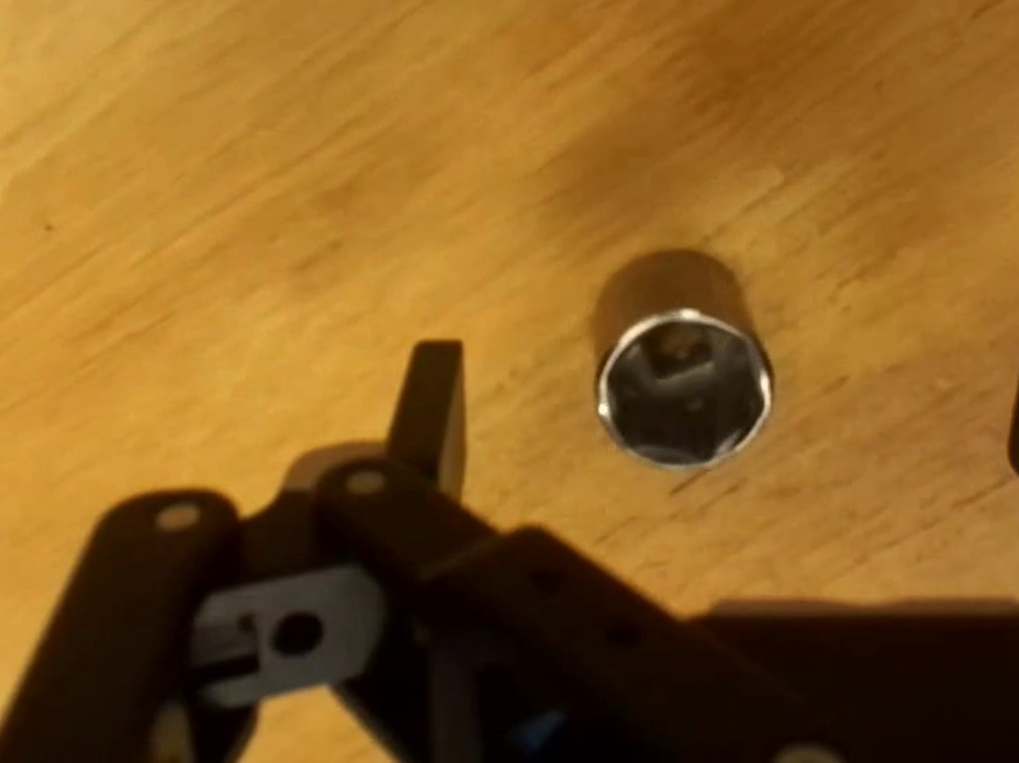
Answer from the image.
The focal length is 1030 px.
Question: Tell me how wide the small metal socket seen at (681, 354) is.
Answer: The small metal socket seen at (681, 354): about 2.5 cm.

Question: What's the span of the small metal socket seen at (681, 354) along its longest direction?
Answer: Best guess, 3.6 cm.

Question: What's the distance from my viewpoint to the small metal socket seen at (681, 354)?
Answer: 16.1 cm, roughly.

